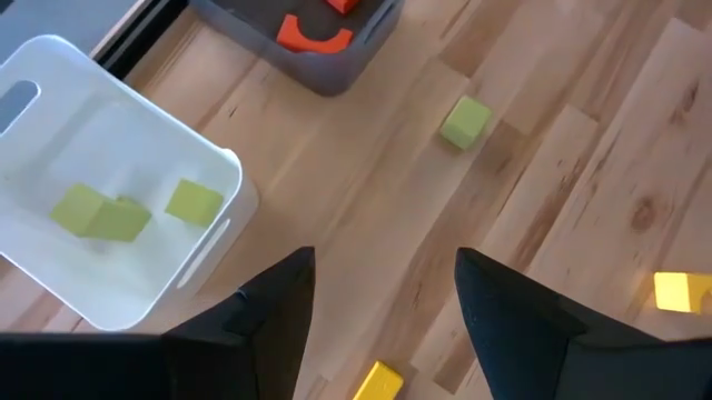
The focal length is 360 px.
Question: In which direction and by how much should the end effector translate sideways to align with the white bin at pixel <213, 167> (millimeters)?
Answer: About 142 millimeters to the left.

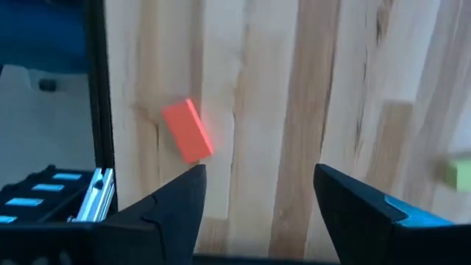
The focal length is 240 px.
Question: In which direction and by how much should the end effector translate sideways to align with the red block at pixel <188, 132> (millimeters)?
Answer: About 63 millimeters to the left.

